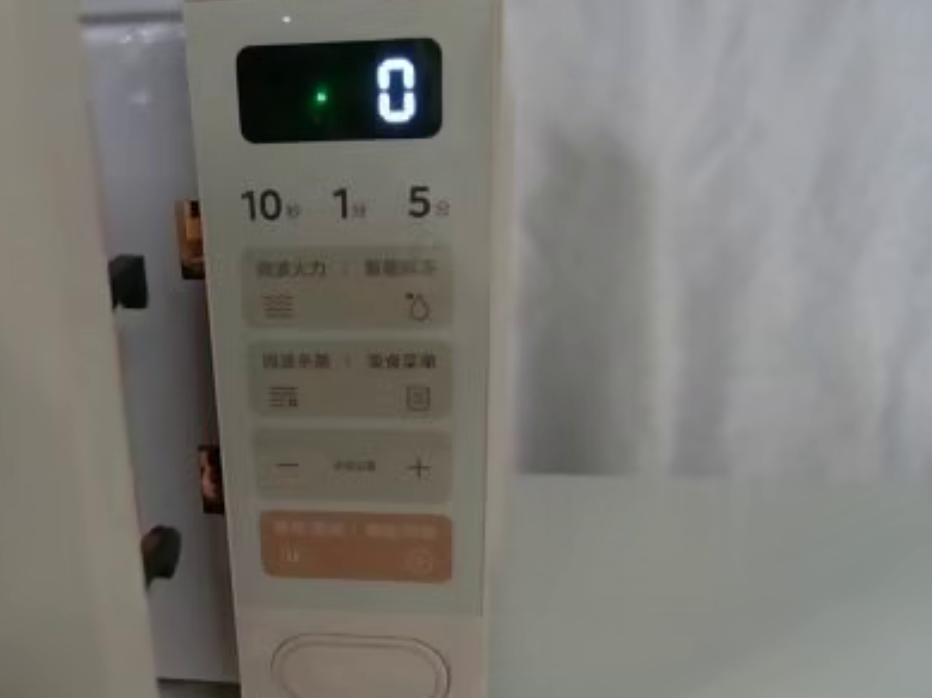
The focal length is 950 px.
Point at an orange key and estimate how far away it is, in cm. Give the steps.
Location: (357, 550)
Endpoints: (261, 544), (449, 548)
Apparent size = √((449 − 261)² + (548 − 544)²) = 188 px
Real size ≈ 5.8 cm
Depth = focal length × real size ÷ apparent size = 950 × 5.8 ÷ 188 = 29.3 cm
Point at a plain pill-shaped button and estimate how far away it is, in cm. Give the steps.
Location: (362, 670)
Endpoints: (271, 669), (447, 677)
Apparent size = √((447 − 271)² + (677 − 669)²) = 176 px
Real size ≈ 5.8 cm
Depth = focal length × real size ÷ apparent size = 950 × 5.8 ÷ 176 = 31.3 cm
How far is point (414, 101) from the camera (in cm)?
24.0
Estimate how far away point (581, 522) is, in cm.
49.3
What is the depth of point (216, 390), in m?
0.277
